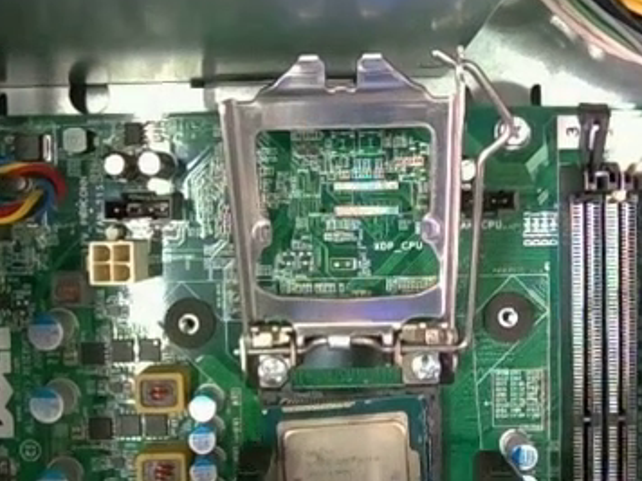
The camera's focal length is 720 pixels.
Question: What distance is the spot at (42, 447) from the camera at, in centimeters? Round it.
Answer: 17 cm

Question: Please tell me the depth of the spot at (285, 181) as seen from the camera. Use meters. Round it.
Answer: 0.17 m

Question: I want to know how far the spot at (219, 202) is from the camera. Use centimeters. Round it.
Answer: 17 cm

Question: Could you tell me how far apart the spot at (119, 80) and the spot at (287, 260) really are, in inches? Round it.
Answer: 2 in

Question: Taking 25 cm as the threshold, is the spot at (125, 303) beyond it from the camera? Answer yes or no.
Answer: no

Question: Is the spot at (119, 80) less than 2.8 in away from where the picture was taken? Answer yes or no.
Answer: no

